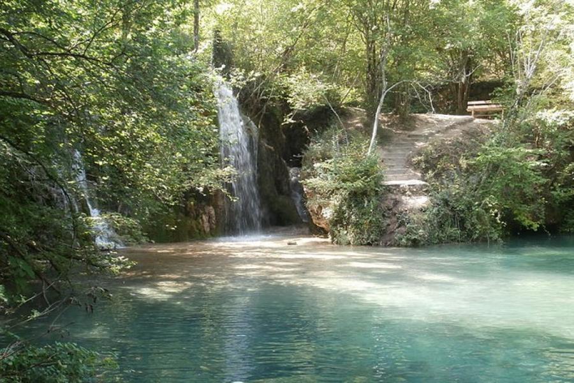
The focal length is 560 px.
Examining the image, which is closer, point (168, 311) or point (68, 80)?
point (68, 80)

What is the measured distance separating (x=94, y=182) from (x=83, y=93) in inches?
87.3

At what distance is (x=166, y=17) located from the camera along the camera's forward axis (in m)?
7.11

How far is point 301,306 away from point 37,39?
5.19 m

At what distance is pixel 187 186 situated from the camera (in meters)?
15.1

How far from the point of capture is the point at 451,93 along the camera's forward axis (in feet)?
96.9

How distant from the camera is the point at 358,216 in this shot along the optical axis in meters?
17.5

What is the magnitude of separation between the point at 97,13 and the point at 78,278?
226 inches

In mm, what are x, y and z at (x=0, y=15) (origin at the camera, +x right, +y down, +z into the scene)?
(-2727, -1671, 5352)

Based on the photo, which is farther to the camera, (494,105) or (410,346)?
(494,105)

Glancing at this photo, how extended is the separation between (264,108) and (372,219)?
818cm

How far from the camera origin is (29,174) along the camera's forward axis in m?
7.08

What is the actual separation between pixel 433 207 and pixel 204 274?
27.7ft

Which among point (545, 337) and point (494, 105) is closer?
point (545, 337)

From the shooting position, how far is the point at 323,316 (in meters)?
7.98

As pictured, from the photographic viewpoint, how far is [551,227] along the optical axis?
21984 mm

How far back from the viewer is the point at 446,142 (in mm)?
21234

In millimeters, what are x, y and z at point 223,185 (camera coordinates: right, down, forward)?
(-2328, -222, 20641)

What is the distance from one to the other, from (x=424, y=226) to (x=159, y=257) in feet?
25.7

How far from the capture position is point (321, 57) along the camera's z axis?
2300 centimetres

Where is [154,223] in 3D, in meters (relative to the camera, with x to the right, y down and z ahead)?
(-2.89, 0.69, 12.29)

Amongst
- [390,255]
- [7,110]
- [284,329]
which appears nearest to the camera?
[7,110]

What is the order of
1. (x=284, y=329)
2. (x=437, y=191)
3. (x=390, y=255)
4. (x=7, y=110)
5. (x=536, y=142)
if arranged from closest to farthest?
(x=7, y=110), (x=284, y=329), (x=390, y=255), (x=437, y=191), (x=536, y=142)
